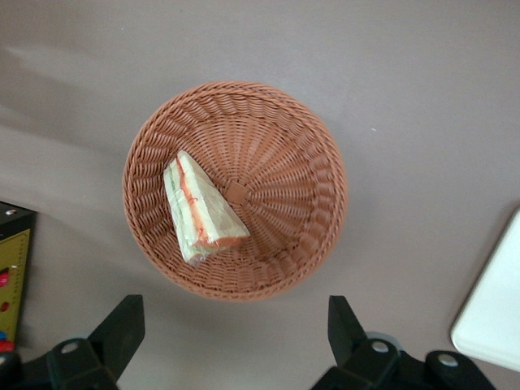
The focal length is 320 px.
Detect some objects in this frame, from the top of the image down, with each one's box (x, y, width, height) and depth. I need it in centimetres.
brown wicker basket: [123, 81, 225, 220]; 43.4 cm
wrapped sandwich: [163, 151, 86, 114]; 35.3 cm
black and yellow box: [0, 202, 36, 150]; 43.5 cm
white plastic tray: [451, 210, 69, 161]; 50.1 cm

